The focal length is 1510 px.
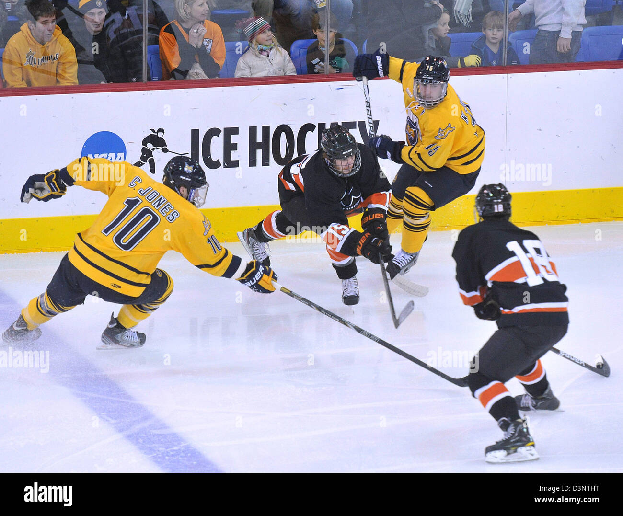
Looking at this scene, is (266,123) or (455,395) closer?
(455,395)

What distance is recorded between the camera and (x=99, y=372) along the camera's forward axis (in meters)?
6.33

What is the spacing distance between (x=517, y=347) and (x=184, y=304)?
11.5ft

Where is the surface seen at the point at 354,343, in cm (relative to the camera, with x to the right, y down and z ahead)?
(20, 39, 697)

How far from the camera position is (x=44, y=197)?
247 inches

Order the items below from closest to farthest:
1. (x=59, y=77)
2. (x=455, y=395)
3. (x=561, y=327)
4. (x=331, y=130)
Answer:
(x=561, y=327)
(x=455, y=395)
(x=331, y=130)
(x=59, y=77)

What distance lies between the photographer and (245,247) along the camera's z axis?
29.2 feet

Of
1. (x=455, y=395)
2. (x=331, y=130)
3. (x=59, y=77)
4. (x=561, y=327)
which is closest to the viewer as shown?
(x=561, y=327)

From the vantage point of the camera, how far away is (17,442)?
5.16 meters

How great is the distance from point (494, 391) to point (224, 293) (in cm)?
376

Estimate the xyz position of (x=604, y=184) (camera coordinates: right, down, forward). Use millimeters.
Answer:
(2032, -513, 10484)

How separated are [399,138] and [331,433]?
497 cm

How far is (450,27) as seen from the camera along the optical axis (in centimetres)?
998

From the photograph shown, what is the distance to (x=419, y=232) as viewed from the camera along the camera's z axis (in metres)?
8.14

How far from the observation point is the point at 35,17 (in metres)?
8.98

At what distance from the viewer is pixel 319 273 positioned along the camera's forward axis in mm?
8859

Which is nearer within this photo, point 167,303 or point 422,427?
point 422,427

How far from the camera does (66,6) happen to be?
29.7 ft

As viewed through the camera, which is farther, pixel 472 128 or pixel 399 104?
pixel 399 104

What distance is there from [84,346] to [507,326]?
2.62m

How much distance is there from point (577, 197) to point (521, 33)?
4.00 feet

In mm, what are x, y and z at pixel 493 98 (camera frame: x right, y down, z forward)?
(1218, -1069, 10109)

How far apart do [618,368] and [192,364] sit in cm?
182
